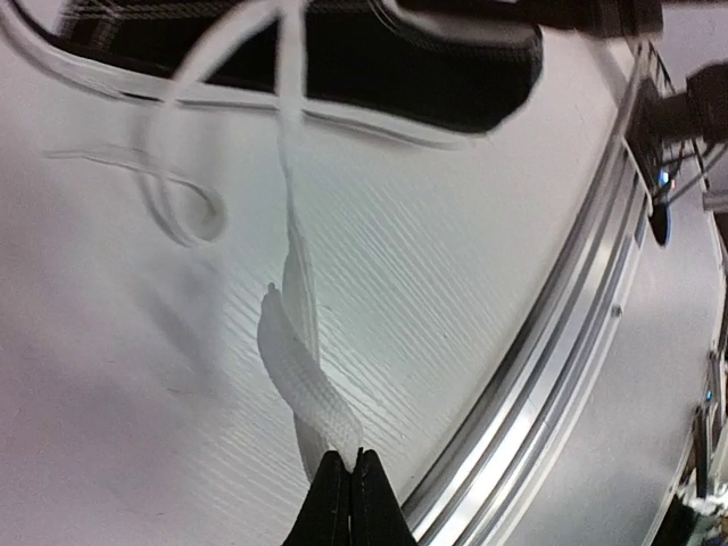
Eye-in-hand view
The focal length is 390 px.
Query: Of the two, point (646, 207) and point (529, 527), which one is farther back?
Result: Depth comparison of point (646, 207) and point (529, 527): the farther is point (646, 207).
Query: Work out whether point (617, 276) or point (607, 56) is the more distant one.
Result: Between point (607, 56) and point (617, 276), the one that lies farther from the camera is point (607, 56).
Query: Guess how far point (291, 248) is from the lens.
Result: The camera sees point (291, 248) at a depth of 17.1 cm.
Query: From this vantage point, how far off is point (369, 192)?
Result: In this image, the depth of point (369, 192) is roughly 19.1 cm.
